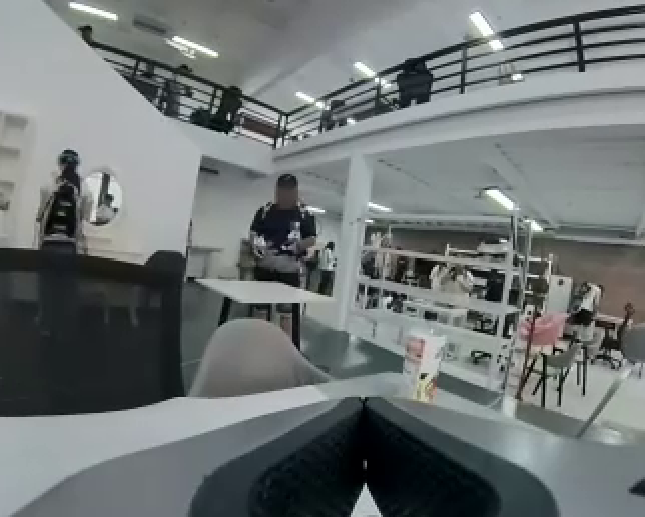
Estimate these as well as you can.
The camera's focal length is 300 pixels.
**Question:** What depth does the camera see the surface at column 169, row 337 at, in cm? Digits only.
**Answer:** 55.5

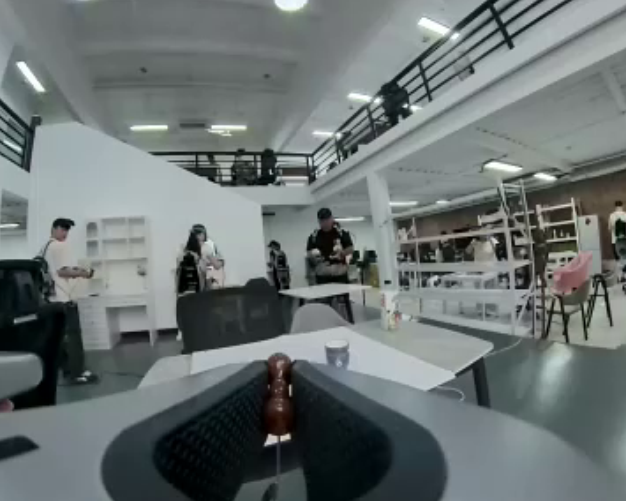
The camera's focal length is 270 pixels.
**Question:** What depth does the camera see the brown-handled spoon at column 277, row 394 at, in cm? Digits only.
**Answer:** 9.9

